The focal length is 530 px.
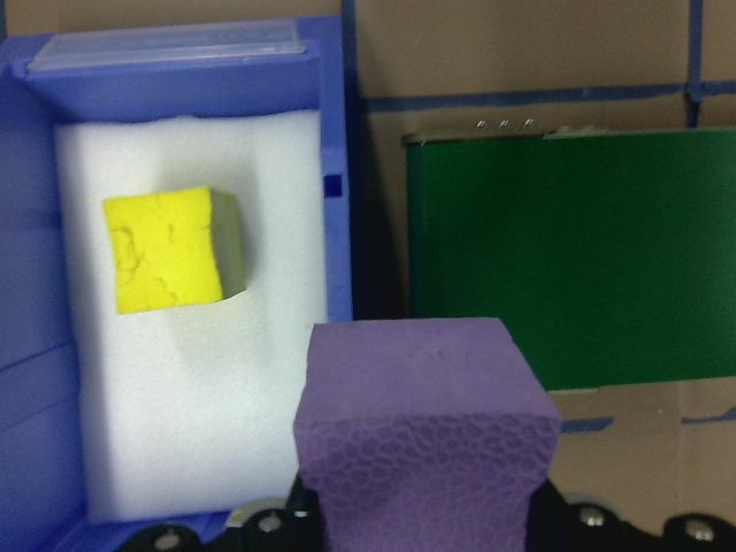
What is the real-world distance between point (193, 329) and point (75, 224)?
0.330 ft

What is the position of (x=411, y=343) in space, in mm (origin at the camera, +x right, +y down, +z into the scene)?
(10, 18, 143)

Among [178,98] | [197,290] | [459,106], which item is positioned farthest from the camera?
[459,106]

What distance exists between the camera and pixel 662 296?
0.31 meters

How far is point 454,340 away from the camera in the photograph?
0.14 metres

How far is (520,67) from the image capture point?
37.0 cm

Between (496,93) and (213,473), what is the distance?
323 millimetres

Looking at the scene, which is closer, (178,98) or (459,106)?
(178,98)

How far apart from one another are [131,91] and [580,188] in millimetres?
271

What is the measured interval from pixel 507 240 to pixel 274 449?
204mm

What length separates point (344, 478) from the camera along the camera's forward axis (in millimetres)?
119

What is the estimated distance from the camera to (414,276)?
0.32 meters

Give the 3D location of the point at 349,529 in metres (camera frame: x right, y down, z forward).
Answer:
(-0.006, 0.059, 0.124)

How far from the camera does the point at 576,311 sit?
12.29 inches

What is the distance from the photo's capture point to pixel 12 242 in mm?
297

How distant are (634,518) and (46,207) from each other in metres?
0.46

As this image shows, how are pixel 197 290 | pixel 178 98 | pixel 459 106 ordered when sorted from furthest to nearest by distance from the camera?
pixel 459 106
pixel 178 98
pixel 197 290

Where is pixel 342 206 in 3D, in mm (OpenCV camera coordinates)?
(-14, -32, 243)

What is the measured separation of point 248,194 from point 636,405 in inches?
12.41

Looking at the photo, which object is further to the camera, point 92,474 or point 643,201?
point 92,474

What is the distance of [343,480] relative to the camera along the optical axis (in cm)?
11.9

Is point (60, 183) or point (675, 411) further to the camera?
point (675, 411)

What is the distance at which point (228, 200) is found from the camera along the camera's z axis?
0.32 metres
